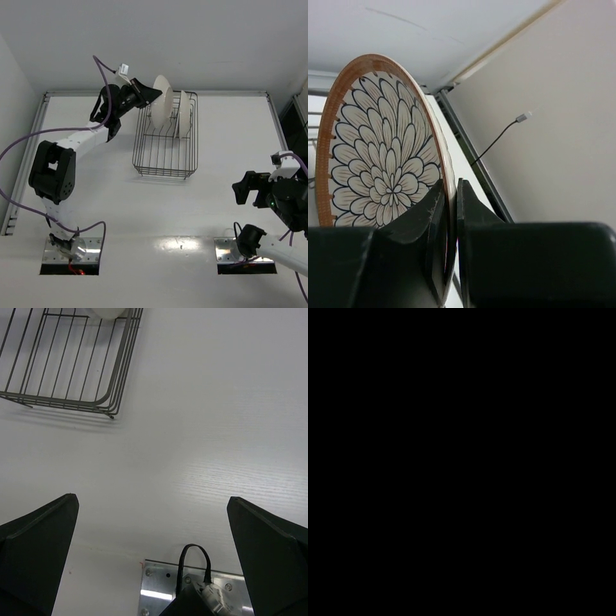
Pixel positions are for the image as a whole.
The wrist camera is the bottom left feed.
- Moving forward 50 millimetres along where it's aimed, does the hand stay short of the metal mounting plate near <158, 583>? Write 1 for yes and 0 for no.
- 0
- Measure the sideways offset of the metal mounting plate near <158, 583> from the jaws. Reply in plain English.
- Close to 7 millimetres right.
